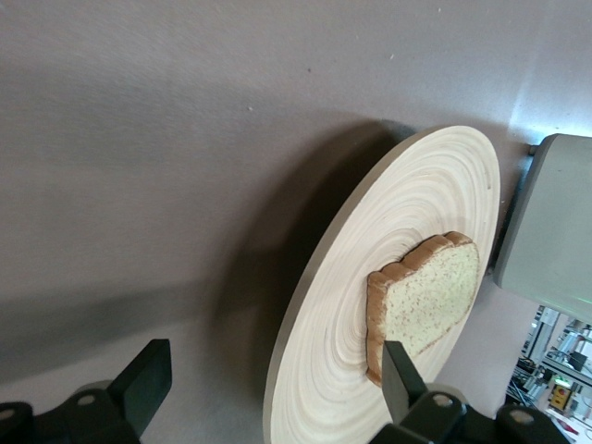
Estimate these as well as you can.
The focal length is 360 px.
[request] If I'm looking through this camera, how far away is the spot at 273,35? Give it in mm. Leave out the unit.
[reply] 170
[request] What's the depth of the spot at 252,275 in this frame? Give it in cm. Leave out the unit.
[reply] 20.8
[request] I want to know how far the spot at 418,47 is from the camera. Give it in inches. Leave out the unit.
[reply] 9.9
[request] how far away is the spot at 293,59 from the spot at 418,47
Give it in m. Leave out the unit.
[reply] 0.119
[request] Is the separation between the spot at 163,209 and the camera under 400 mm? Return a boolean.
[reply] True
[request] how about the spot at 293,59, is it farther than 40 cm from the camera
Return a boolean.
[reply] False
